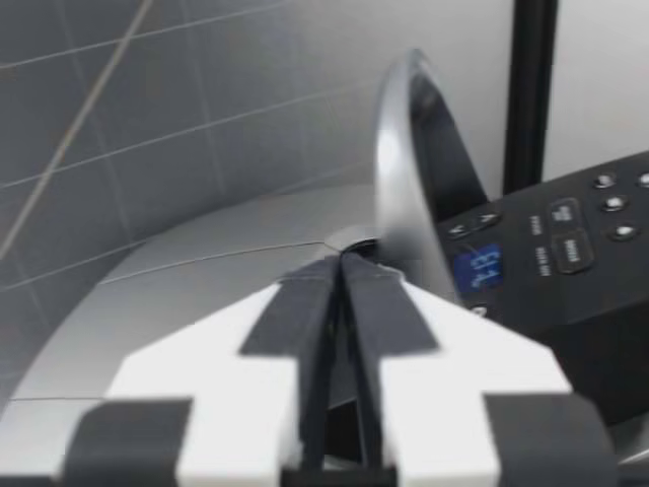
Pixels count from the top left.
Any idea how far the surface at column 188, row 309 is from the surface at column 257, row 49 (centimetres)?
14 centimetres
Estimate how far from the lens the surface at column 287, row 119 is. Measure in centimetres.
34 centimetres
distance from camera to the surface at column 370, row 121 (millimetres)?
368 millimetres
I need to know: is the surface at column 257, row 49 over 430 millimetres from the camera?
Nope
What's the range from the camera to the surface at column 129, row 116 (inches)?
12 inches
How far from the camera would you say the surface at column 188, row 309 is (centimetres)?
24 centimetres
